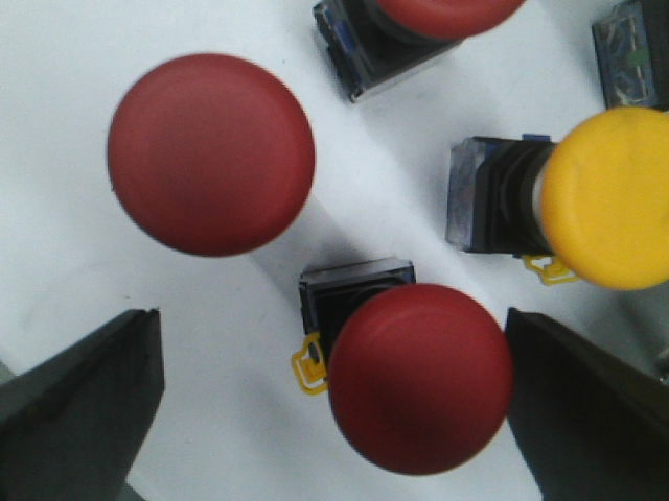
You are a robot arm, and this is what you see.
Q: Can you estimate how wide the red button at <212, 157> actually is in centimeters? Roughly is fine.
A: 4 centimetres
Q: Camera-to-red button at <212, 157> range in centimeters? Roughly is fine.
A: 9 centimetres
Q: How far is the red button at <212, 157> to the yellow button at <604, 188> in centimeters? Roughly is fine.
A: 8 centimetres
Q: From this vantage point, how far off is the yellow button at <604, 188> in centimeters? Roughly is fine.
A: 11 centimetres
